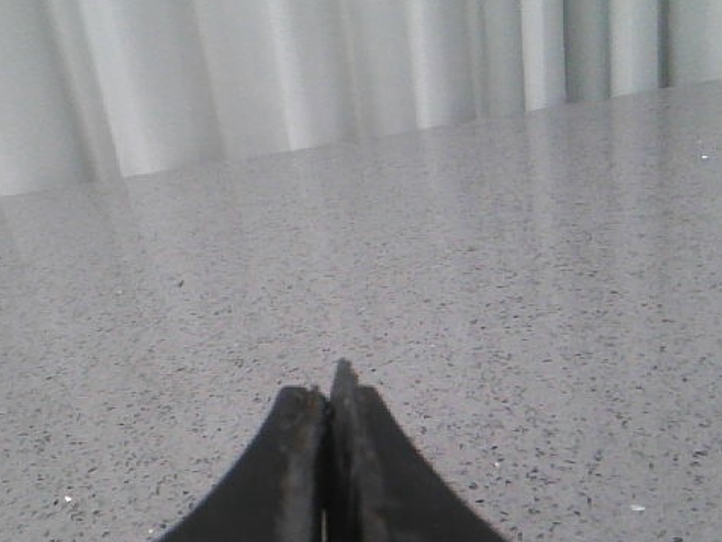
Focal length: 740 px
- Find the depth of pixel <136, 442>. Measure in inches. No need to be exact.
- 12 inches
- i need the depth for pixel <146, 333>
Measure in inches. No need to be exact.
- 15 inches
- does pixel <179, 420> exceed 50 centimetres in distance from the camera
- no
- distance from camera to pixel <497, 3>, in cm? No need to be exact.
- 72 centimetres
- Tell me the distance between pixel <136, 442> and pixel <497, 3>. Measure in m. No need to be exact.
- 0.58 metres
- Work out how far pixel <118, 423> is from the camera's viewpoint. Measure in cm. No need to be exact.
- 31 centimetres
